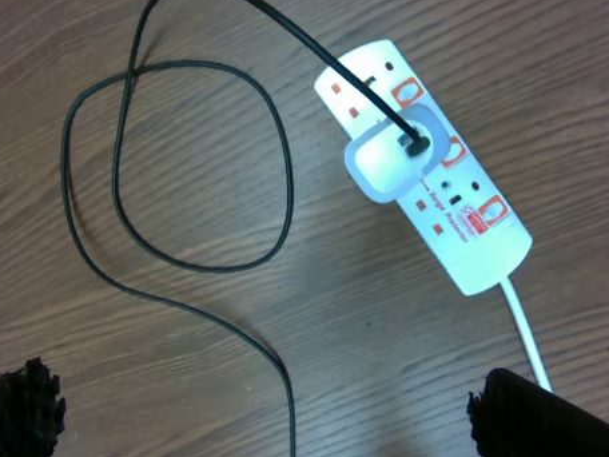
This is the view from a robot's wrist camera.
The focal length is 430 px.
Can you measure the surface at (132, 151) to the surface at (488, 189)?
A) 138 mm
B) 294 mm
Answer: B
I'd like the distance from the camera to the surface at (488, 189).
A) 671 mm
B) 1360 mm
C) 331 mm
Answer: C
What's the camera's distance to the surface at (132, 151)?
A) 1477 mm
B) 374 mm
C) 2934 mm
D) 744 mm
Answer: B
Depth to the surface at (207, 401), please.
A) 280 mm
B) 193 mm
C) 405 mm
D) 133 mm
Answer: C
How far does the surface at (358, 416) sit from the surface at (593, 227)?
A) 440 mm
B) 247 mm
Answer: B
